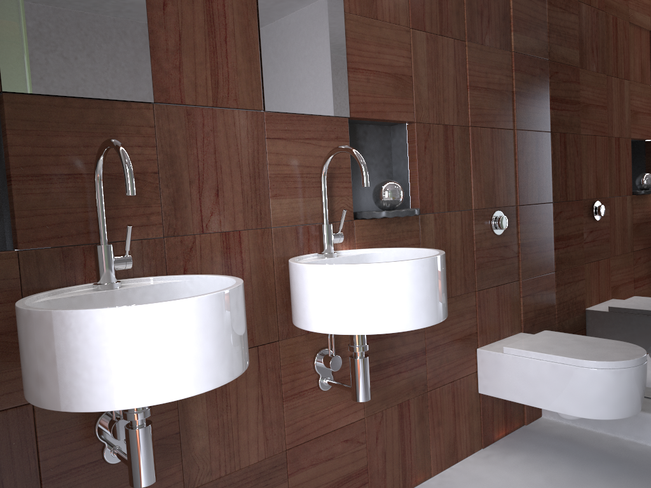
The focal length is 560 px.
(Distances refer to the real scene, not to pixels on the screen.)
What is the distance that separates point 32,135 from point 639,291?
89.0 inches

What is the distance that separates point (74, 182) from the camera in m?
1.21

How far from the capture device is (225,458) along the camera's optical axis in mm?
1472

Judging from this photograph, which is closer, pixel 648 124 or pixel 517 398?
pixel 517 398

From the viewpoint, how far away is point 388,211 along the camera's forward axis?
1.75 metres

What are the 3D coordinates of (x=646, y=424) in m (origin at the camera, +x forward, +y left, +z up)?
(2.19, -1.25, -0.70)

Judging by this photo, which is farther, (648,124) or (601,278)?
(601,278)

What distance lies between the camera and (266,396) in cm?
156

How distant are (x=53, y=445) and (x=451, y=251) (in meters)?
1.43

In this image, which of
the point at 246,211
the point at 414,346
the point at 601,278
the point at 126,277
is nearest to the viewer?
the point at 126,277

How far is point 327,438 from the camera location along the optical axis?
1.71 metres

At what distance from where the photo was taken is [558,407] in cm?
197

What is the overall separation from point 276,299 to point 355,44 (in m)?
0.83

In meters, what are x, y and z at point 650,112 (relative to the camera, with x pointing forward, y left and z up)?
(2.23, -1.28, 0.52)

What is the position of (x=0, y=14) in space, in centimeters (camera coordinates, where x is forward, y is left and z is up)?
(111, 64, 45)

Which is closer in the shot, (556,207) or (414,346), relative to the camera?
(414,346)

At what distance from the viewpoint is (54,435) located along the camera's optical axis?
1.20 meters

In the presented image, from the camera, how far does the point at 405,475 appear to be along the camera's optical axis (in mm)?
1943

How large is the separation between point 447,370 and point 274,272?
2.89 feet

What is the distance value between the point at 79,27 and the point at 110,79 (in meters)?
0.12

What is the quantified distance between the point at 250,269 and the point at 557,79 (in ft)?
5.79

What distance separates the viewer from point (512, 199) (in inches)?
92.5

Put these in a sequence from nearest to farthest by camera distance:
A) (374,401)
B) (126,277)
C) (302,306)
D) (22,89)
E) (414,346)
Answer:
1. (22,89)
2. (126,277)
3. (302,306)
4. (374,401)
5. (414,346)
